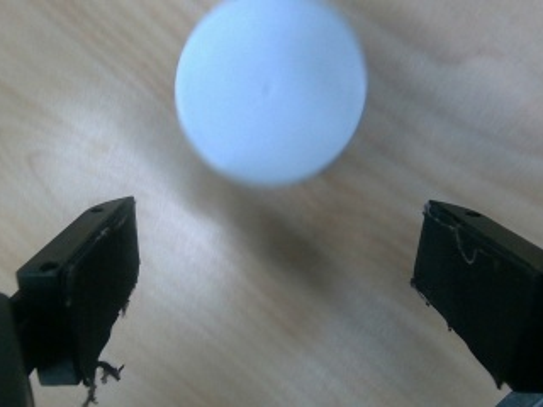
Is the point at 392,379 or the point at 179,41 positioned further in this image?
the point at 392,379

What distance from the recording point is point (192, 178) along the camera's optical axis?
13.4cm

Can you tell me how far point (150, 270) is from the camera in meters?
0.139

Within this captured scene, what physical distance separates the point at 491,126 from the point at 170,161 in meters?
0.112

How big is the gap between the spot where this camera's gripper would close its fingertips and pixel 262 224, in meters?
0.025

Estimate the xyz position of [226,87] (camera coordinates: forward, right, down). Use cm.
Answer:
(7.7, -1.0, -2.5)

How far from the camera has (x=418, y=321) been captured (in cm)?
14.4

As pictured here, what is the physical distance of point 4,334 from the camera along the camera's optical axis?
0.052 metres

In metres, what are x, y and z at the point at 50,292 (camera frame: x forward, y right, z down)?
(0.059, -0.038, 0.015)

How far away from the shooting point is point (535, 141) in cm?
13.3

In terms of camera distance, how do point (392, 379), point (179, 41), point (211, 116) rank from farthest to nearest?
point (392, 379) → point (179, 41) → point (211, 116)

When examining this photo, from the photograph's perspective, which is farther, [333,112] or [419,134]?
[419,134]

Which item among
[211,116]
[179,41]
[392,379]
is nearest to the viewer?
[211,116]

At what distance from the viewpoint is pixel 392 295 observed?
142 mm

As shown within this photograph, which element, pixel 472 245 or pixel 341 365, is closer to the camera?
pixel 472 245

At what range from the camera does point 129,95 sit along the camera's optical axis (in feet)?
0.423

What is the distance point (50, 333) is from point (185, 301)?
3.19 inches

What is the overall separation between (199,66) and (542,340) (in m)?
0.081

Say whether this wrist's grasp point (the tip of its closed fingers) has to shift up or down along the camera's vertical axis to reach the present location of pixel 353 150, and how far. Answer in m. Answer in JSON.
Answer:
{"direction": "up", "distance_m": 0.025}

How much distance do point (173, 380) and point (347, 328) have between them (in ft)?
0.237

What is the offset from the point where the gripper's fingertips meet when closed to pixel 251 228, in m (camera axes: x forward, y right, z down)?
(0.025, -0.007, 0.003)

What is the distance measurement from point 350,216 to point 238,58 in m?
0.078

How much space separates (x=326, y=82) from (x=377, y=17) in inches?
2.56

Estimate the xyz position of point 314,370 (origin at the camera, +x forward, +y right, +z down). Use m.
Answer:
(0.146, 0.017, 0.065)

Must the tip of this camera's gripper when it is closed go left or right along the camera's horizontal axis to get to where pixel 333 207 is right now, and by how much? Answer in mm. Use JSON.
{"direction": "right", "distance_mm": 23}

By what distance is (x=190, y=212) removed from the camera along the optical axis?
136mm

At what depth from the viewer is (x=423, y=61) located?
0.420ft
